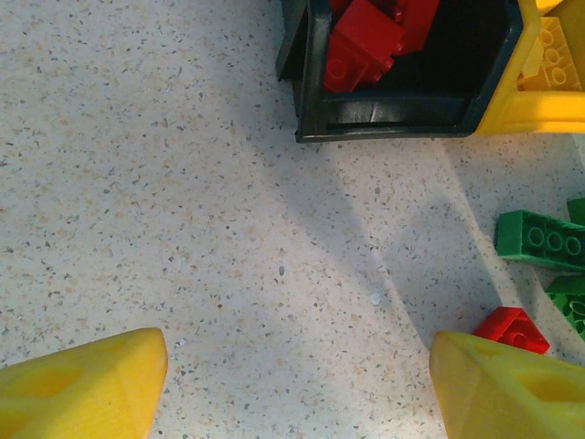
Input: What tool-frame translation puts the tip on the black bin at <463, 61>? I need it in mm. A rough figure will do.
Output: 102 mm to the right, then 60 mm up, then 175 mm forward
Input: How far sideways must you move the gripper to be aligned with the red lego at <510, 326>? I need it in mm. A rough figure will do.
Output: 135 mm to the right
Input: How far do I need to slide sideways to line up with the yellow bin at <515, 112>? I need it in mm. A rough figure will do.
Output: 140 mm to the right
